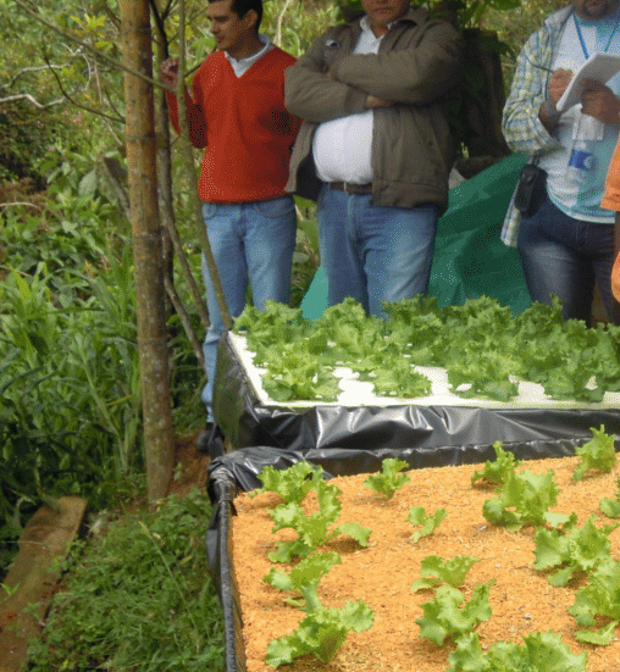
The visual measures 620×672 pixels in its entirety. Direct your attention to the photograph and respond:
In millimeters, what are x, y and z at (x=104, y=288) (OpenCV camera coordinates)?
(-1159, -268, 5711)

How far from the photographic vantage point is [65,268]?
6.62 meters

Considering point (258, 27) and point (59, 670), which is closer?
point (59, 670)

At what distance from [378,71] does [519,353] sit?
1.37 meters

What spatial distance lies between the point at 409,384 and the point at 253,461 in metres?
0.60

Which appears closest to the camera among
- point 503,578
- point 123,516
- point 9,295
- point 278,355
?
point 503,578

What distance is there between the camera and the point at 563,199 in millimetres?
3829

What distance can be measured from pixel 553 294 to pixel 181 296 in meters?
2.88

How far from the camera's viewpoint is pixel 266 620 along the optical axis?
6.75 feet

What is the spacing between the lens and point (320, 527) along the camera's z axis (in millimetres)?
2312

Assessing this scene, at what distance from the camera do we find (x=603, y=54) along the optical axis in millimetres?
3717

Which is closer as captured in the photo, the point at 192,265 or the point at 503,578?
the point at 503,578

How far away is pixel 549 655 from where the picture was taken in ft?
5.52

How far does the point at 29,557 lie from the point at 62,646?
25.5 inches

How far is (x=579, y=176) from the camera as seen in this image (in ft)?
12.4

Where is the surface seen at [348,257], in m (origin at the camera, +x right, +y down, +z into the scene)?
(0.16, -0.34, 4.53)

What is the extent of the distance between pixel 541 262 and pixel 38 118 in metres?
6.38

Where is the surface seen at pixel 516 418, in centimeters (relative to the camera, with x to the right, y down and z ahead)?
(60, 25, 304)

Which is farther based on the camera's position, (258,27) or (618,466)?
(258,27)

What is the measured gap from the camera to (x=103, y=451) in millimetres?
5034

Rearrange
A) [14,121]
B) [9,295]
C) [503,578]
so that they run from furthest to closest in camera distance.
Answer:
1. [14,121]
2. [9,295]
3. [503,578]

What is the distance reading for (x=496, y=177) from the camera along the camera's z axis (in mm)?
4981

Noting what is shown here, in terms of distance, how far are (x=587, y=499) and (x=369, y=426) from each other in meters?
0.75
